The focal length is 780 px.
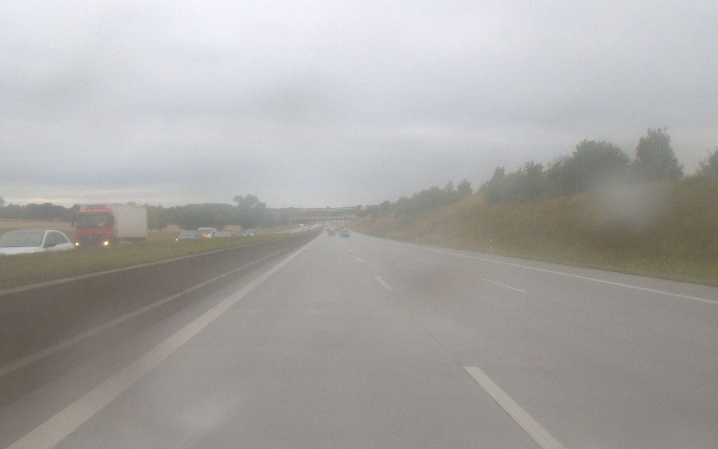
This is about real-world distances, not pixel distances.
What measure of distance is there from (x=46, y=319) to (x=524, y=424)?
4.78 meters

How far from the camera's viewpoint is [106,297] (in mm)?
10067

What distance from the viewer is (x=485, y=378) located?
8.24 metres

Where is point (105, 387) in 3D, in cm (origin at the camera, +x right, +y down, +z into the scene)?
(-243, 149, 746)

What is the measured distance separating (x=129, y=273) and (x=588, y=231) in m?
44.9

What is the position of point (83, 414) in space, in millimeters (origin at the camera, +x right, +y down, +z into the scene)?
(-2256, 1482, 6373)

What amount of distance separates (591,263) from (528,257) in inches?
423

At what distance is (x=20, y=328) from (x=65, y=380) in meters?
0.88

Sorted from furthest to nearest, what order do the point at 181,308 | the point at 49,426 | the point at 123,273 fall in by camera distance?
the point at 181,308 → the point at 123,273 → the point at 49,426

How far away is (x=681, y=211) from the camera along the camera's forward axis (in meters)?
44.2

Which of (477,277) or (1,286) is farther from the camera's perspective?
(477,277)

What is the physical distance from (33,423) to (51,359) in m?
1.74

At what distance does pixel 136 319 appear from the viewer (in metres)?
11.0

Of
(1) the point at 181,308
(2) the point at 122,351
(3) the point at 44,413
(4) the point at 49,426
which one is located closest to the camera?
(4) the point at 49,426

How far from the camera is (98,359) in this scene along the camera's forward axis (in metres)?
8.89

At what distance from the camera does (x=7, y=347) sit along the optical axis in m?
6.84

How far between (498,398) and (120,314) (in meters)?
5.37

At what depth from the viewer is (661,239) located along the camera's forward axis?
40.6 metres

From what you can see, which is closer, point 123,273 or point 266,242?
point 123,273

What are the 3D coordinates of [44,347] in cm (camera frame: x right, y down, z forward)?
(-314, 117, 777)

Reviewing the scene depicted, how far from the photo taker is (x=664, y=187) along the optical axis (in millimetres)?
54110

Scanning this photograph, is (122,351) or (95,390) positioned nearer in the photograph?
(95,390)

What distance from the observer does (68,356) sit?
8.07 meters
